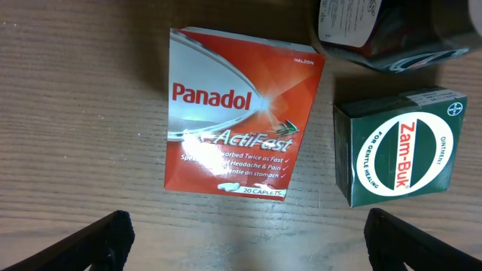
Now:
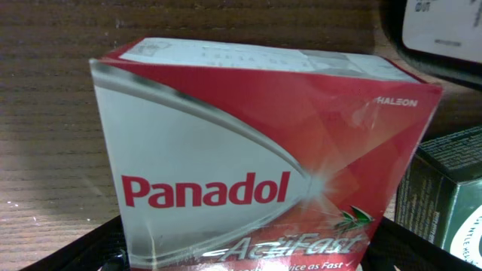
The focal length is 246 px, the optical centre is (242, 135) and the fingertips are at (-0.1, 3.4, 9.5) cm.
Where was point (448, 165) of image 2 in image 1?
[351, 112]
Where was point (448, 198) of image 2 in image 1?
[349, 130]
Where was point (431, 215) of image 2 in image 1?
[346, 147]
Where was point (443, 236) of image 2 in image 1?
[350, 159]
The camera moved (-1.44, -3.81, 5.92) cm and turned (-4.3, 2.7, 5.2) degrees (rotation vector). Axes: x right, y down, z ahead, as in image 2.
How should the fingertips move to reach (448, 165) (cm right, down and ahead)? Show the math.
In image 1: (351, 112)
Lens distortion: small
With the camera's turn undone = (351, 112) rotated by (4.3, -2.7, -5.2) degrees = (335, 85)
Shift in x = 335 - 448 = -113 px
Pixels from centre = 335 - 242 = 93 px
Depth = (focal length · move right - pixels from centre · move ahead) / shift = (246 · (-1.44) - 93 · 5.92) / (-113) = (-354.24 - 550.56) / (-113) = -904.8 / (-113) = 8.0 cm
Right of the camera = (x - centre x) · depth / focal length = (448 - 242) · 8.0 / 246 = 6.7 cm
Down from the camera = (y - centre y) · depth / focal length = (165 - 135) · 8.0 / 246 = 1.0 cm
From the fingertips = (right, down, depth) - fingertips = (6.7, 1.0, 8.0) - (-0.1, 3.4, 9.5) = (6.8, -2.4, -1.5) cm
Between the fingers? no
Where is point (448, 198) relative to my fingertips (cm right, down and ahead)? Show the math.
In image 1: (349, 130)
Lens distortion: small
With the camera's turn undone = (349, 130) rotated by (4.3, -2.7, -5.2) degrees = (334, 103)
Shift in x = 334 - 448 = -114 px
Pixels from centre = 334 - 242 = 92 px
Depth = (focal length · move right - pixels from centre · move ahead) / shift = (246 · (-1.44) - 92 · 5.92) / (-114) = (-354.24 - 544.64) / (-114) = -898.88 / (-114) = 7.9 cm
Right of the camera = (x - centre x) · depth / focal length = (448 - 242) · 7.9 / 246 = 6.6 cm
Down from the camera = (y - centre y) · depth / focal length = (198 - 135) · 7.9 / 246 = 2.0 cm
From the fingertips = (right, down, depth) - fingertips = (6.6, 2.0, 7.9) - (-0.1, 3.4, 9.5) = (6.7, -1.4, -1.6) cm
Between the fingers? no
